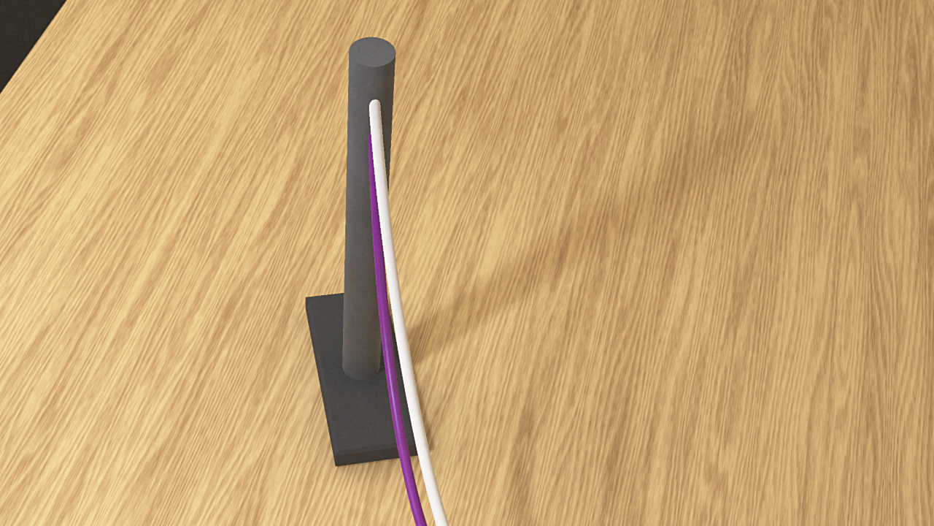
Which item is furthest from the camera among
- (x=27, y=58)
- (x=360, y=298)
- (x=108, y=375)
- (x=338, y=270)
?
(x=27, y=58)

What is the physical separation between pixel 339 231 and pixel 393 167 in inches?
2.87

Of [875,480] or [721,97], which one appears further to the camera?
[721,97]

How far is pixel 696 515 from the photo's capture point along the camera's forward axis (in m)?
0.845

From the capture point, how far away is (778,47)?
1149 millimetres

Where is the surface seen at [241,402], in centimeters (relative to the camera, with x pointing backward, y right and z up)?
(-87.6, -13.6, -8.4)

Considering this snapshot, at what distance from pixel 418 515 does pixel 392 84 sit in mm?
212

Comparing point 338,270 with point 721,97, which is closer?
point 338,270

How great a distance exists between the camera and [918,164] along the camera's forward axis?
106.8cm

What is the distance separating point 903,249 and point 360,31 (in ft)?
1.429

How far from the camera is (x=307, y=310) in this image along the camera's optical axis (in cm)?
91.3

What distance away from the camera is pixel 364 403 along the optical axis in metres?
0.863

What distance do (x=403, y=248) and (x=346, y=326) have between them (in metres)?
0.137

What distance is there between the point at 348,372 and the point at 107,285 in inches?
6.92

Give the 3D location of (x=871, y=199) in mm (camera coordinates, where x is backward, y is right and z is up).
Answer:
(-1039, 289, 46)

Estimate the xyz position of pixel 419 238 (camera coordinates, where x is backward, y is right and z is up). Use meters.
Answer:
(-0.979, -0.032, 0.016)

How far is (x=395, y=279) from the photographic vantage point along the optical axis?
71.7 centimetres

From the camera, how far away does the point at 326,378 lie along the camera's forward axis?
0.874 meters

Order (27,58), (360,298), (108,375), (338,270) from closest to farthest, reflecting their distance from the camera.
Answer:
(360,298)
(108,375)
(338,270)
(27,58)

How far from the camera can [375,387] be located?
0.872 meters

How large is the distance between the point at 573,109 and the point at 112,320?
1.233 feet

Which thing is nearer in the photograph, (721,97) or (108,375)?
(108,375)

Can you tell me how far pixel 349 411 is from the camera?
85.8cm
